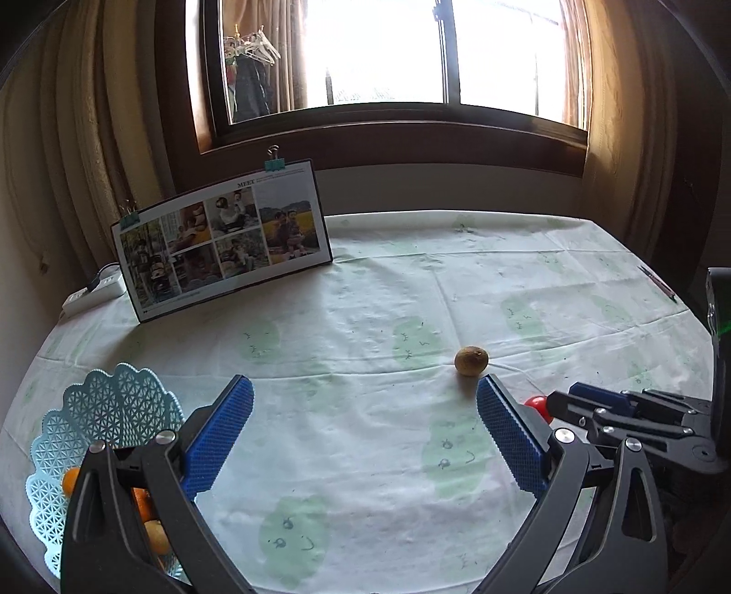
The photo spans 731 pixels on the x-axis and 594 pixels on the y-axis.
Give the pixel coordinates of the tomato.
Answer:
[536,404]

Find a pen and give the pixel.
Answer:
[658, 283]

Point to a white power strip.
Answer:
(93, 292)

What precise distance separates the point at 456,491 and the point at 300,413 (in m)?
0.130

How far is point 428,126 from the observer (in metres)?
0.608

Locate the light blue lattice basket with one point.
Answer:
[107, 411]

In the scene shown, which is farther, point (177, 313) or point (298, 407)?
point (177, 313)

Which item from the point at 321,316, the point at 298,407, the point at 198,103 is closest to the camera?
the point at 298,407

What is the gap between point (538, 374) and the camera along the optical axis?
20.9 cm

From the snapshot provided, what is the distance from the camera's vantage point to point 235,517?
0.133 m

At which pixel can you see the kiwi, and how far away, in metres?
[471,360], 0.211 metres

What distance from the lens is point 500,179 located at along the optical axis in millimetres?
675

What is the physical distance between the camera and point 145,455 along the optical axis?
0.052 metres

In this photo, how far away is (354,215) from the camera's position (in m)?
0.447

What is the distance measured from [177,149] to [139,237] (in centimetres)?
52.2

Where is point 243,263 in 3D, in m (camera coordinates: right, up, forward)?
(-0.155, 0.047, 0.342)

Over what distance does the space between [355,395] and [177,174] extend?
0.814 m

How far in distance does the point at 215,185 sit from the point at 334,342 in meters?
0.247

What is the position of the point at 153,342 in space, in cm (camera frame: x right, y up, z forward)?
(-25.9, -5.3, 27.5)

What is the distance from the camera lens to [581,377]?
7.75 inches

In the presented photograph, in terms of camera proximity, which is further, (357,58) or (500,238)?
(357,58)

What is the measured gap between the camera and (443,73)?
62.2cm

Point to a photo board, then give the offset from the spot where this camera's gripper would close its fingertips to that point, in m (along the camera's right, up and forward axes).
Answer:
(219, 249), offset (-0.184, 0.100, 0.194)
